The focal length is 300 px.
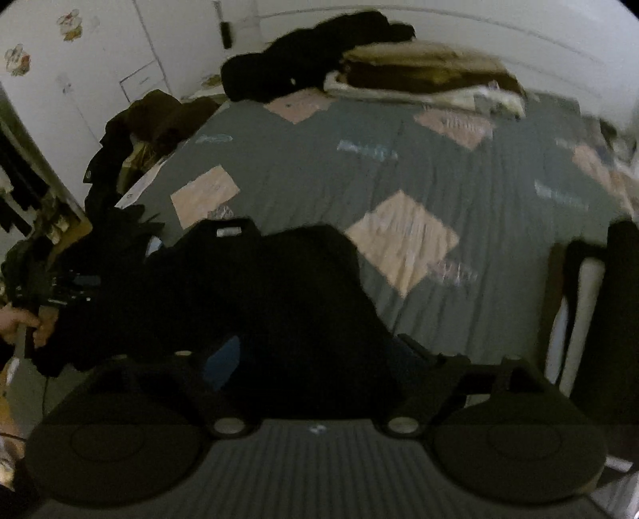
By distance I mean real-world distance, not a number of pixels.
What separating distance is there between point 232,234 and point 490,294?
0.507 m

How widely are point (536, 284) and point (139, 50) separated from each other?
2473mm

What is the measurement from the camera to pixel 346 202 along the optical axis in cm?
61.2

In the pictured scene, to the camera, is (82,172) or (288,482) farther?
(82,172)

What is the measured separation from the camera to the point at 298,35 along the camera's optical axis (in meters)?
0.854

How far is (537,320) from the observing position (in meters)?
0.399

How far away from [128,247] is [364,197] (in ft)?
1.699

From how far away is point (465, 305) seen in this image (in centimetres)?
44.2

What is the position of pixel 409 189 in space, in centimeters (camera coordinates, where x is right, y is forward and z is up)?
(19.5, 61.0, 17.4)

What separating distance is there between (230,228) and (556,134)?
1.030 meters

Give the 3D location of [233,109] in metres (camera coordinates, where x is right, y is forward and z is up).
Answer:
(-0.332, 0.997, 0.614)

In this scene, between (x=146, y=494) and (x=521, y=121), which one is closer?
(x=146, y=494)

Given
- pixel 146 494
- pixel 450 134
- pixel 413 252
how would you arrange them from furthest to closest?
pixel 450 134 → pixel 413 252 → pixel 146 494

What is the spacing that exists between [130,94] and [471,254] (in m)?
2.290

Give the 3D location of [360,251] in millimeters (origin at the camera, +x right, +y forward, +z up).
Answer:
(75, 534, 32)

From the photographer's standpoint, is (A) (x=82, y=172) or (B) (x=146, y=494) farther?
(A) (x=82, y=172)

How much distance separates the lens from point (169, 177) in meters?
0.812

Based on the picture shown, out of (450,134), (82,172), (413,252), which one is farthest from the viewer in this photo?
(82,172)

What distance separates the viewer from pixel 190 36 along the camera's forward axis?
4.361 feet

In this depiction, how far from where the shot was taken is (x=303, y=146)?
763mm

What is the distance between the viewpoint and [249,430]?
0.055 meters

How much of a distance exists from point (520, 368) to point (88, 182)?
1.532 meters

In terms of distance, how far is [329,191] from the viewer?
0.640m
